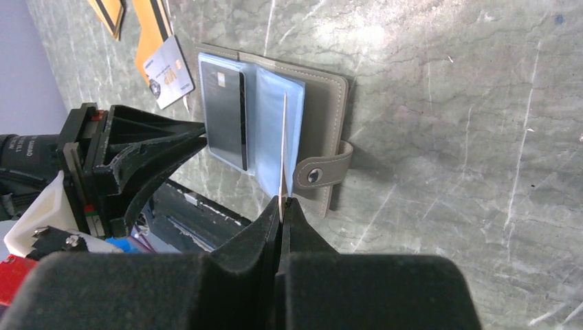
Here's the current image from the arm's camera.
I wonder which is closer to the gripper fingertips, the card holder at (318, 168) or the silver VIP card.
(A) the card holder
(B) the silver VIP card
(A) the card holder
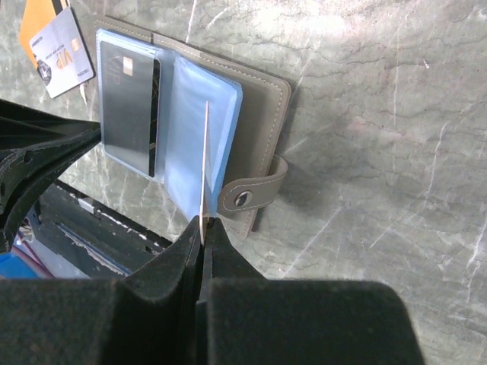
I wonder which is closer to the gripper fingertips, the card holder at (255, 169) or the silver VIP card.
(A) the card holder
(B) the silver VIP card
(A) the card holder
